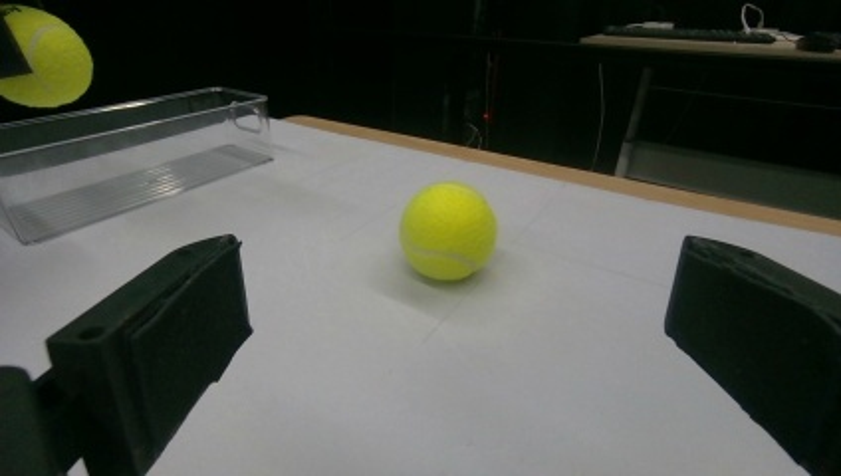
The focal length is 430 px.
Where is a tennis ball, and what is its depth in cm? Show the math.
Pixel: (447, 223)
Opposite edges: (399, 232), (496, 232)
Span in pixels = 496 - 399 = 97 px
True span ≈ 6.3 cm
Distance from the camera = focal length * true span / span in pixels = 430 * 6.3 / 97 = 27.9 cm
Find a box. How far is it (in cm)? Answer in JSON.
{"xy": [94, 163], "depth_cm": 35.8}
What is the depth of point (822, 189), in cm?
131.6
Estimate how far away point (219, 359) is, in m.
0.078
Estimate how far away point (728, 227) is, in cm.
37.9
